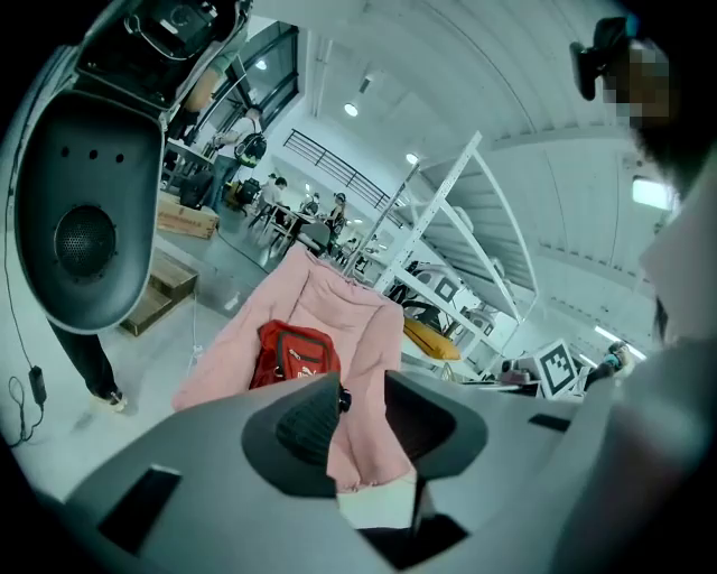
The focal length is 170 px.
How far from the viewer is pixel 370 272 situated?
327.4 centimetres

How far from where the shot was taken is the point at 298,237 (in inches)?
95.02

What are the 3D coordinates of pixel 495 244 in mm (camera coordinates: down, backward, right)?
(-429, -1391, 1357)

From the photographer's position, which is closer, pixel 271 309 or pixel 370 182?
pixel 271 309

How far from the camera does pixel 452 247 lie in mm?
1192

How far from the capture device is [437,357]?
3.316 ft

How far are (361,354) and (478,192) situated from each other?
1.311m

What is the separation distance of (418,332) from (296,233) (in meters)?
2.230

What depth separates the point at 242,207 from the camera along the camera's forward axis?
372.9 centimetres

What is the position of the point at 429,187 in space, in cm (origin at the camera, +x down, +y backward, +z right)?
(-85.6, -125.7, 59.7)

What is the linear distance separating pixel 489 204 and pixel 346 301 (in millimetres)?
1245

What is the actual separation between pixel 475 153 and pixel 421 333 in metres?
1.223

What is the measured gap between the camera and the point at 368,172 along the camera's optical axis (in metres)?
5.315

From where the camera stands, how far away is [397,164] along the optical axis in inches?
210.92

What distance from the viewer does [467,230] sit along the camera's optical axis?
32.80 inches

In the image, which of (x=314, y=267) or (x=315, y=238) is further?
(x=315, y=238)

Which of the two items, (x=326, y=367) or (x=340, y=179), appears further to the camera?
(x=340, y=179)

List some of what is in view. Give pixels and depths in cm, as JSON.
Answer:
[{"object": "seat", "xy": [348, 325], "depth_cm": 74.2}, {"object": "backpack", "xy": [294, 353], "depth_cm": 48.3}]
